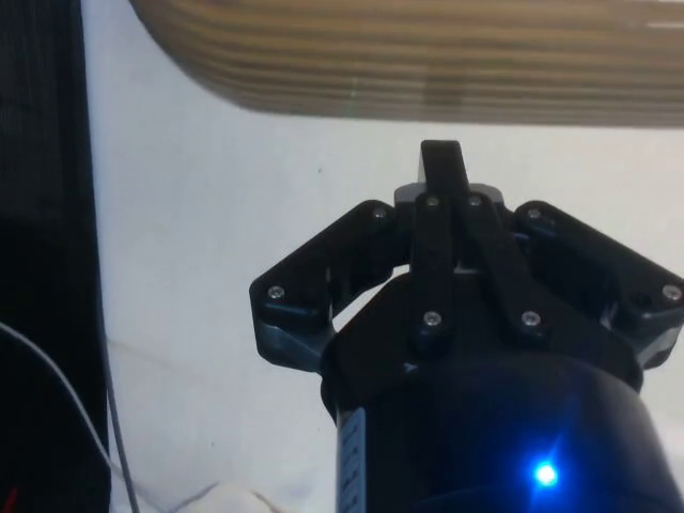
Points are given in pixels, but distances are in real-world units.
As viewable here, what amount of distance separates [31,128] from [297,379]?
93.9 centimetres

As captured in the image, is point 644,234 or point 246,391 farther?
point 246,391

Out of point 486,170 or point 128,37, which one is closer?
point 128,37

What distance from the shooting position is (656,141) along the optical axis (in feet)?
1.599

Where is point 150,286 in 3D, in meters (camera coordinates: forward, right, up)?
(0.608, -0.181, -0.018)

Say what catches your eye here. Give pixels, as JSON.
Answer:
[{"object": "ribbed lid", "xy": [428, 52]}]

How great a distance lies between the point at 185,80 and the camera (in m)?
0.475

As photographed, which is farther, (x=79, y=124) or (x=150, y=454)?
(x=79, y=124)

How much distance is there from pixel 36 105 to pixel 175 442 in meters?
0.833

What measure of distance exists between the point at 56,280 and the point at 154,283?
1.007 meters

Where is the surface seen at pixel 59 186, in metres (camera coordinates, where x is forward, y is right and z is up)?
(1.397, -0.607, 0.174)

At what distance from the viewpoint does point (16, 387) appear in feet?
3.488

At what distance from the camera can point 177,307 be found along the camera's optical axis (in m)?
0.623

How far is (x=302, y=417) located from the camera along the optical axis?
0.722m

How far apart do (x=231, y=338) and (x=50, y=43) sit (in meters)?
0.845

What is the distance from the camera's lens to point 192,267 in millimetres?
589

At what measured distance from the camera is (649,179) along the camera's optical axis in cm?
50.9

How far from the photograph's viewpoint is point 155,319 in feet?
2.081
